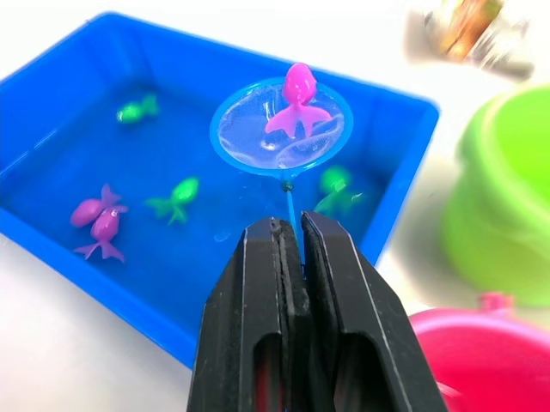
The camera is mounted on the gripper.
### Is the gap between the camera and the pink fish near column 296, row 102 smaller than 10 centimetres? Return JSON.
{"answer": false}

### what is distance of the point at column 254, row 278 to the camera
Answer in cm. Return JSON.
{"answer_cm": 6.4}

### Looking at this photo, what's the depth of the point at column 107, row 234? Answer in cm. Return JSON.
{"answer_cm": 23.0}

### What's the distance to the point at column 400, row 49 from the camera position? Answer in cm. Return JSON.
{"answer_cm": 36.7}

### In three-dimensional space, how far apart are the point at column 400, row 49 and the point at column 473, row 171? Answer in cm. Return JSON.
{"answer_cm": 26.0}

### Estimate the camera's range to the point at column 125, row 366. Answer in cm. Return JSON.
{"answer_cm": 20.7}

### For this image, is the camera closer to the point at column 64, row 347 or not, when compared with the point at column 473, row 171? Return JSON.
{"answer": false}

